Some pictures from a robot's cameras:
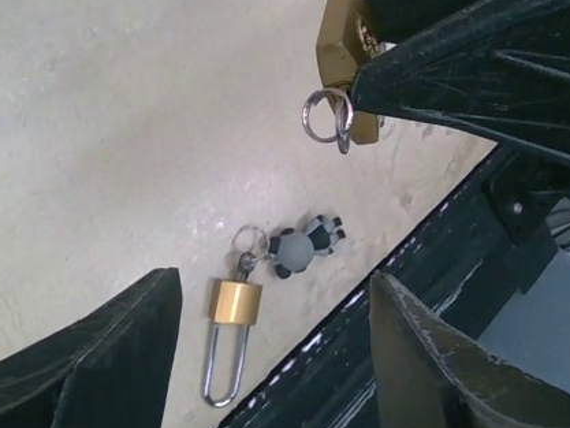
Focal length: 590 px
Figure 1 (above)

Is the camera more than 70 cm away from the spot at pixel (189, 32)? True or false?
False
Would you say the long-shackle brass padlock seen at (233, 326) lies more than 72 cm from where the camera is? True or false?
False
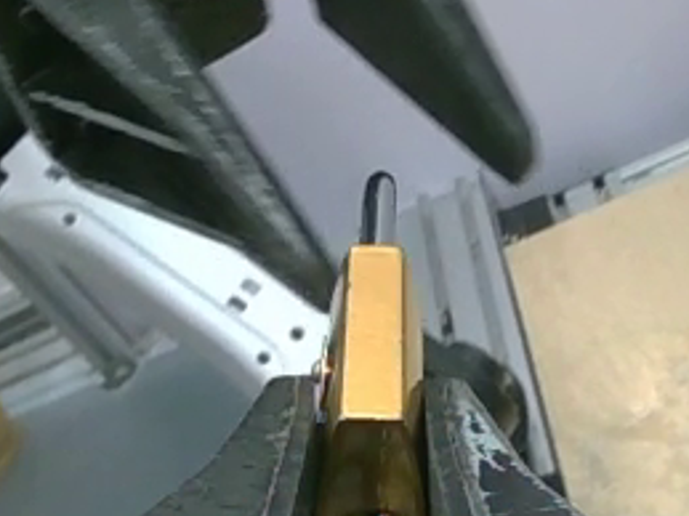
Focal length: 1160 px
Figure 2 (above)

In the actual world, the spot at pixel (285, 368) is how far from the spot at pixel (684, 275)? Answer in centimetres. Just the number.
28.4
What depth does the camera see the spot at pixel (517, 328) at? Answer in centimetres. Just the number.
70.3
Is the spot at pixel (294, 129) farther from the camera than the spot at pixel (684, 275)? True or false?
True
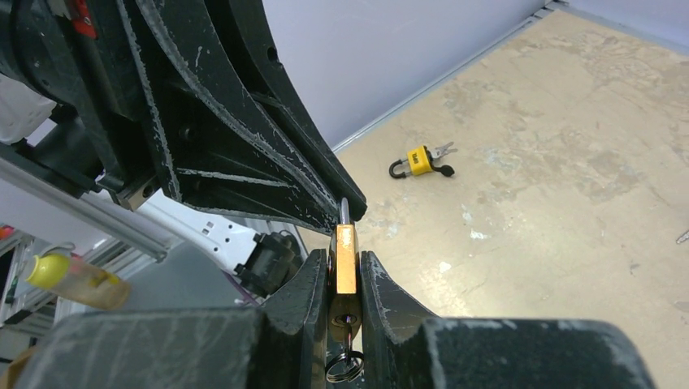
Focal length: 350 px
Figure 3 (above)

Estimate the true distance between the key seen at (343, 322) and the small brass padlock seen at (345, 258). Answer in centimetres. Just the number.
2.2
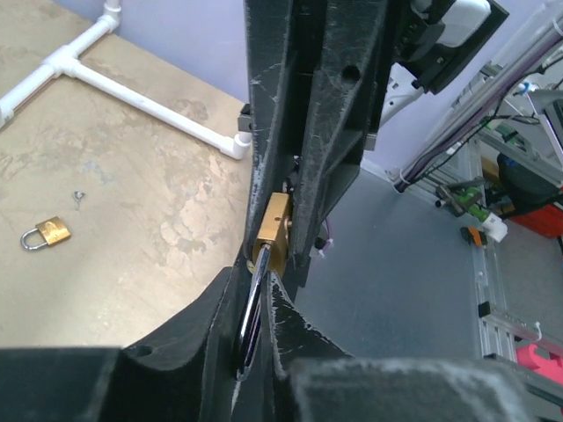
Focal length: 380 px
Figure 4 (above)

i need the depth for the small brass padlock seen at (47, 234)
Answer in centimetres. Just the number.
51.1
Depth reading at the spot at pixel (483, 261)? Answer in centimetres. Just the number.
88.7
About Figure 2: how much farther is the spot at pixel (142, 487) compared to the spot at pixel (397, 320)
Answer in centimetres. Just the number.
63.8
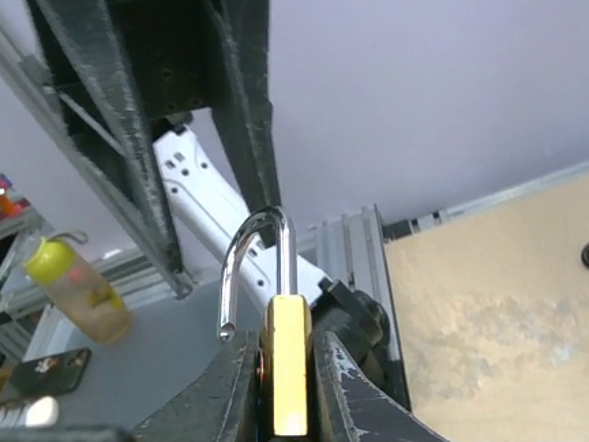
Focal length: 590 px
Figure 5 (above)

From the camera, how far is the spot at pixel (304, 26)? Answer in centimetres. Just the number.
67.4
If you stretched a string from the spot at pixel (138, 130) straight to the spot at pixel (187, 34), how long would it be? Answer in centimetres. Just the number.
5.4
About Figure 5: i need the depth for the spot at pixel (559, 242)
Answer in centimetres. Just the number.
64.0
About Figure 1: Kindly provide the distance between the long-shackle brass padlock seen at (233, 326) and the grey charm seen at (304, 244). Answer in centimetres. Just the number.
7.0
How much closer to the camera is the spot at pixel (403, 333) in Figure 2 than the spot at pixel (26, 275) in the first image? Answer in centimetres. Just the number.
18.6
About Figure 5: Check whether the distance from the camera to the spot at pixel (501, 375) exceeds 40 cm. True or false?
True
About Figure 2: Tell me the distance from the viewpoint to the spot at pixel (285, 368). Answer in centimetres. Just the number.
50.4
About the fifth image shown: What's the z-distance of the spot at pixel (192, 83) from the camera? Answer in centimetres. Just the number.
22.3
